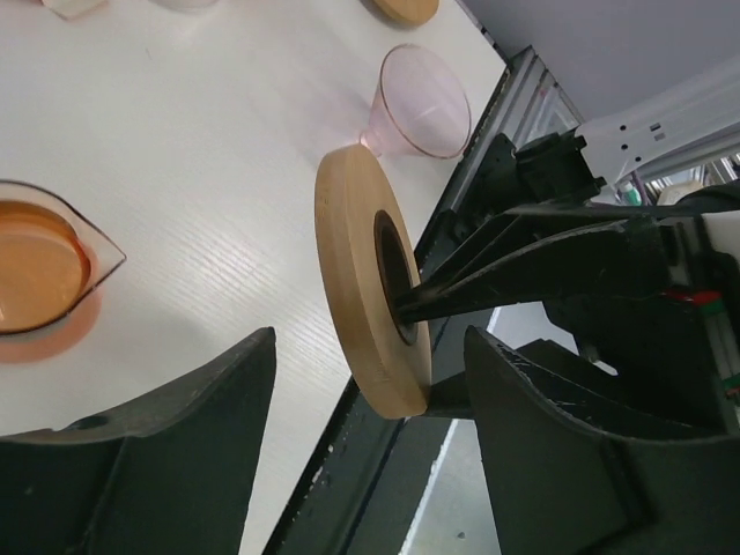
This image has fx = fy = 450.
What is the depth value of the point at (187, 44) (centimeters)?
Roughly 40.4 cm from the viewpoint.
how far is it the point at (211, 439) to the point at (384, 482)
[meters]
Straight line: 0.382 m.
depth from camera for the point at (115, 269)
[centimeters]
33.6 cm or so.
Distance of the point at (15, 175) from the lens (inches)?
Somewhere near 12.3 in.
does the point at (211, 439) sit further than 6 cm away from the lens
Yes.
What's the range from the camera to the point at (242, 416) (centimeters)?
11.0 cm.
